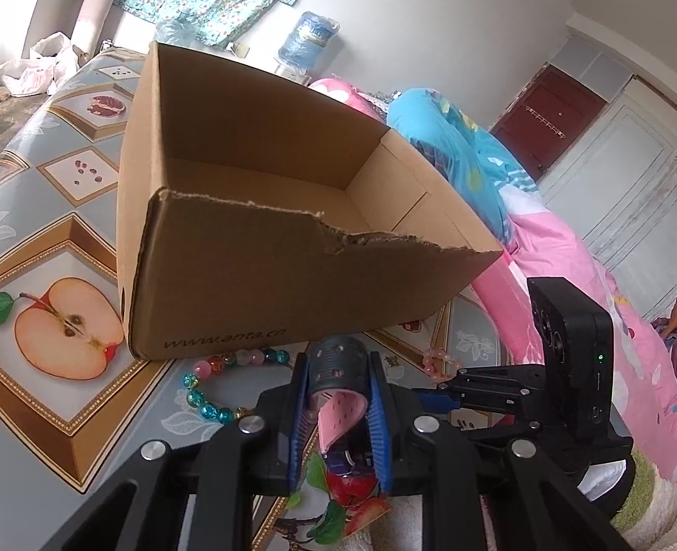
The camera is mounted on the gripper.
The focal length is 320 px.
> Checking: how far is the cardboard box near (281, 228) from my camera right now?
~11.4 centimetres.
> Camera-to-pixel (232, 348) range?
~18.5 centimetres.
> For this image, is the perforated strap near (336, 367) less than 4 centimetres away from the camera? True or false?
False.
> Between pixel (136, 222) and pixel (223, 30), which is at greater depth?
Pixel (223, 30).
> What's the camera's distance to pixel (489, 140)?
~88.5 centimetres.
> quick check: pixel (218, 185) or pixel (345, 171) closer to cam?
Pixel (218, 185).
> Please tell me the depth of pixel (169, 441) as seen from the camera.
~13.1 centimetres.
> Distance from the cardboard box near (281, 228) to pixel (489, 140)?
~101.1 centimetres.
